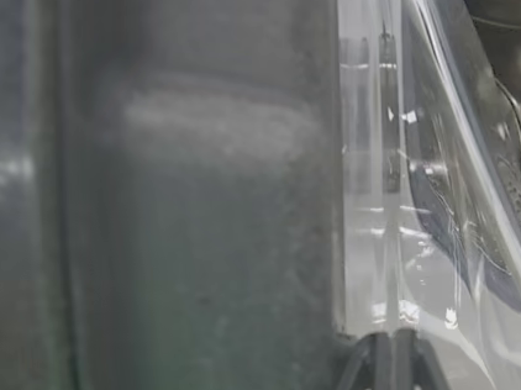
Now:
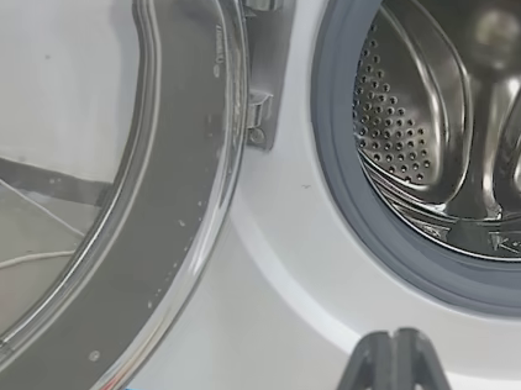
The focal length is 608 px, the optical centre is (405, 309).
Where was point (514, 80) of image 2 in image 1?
out of view
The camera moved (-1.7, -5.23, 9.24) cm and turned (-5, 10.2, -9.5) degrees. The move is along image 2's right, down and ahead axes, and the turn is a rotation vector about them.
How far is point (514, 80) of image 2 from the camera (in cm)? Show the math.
Match in image 1: out of view, so can't triangulate
Depth ≈ 78.4 cm
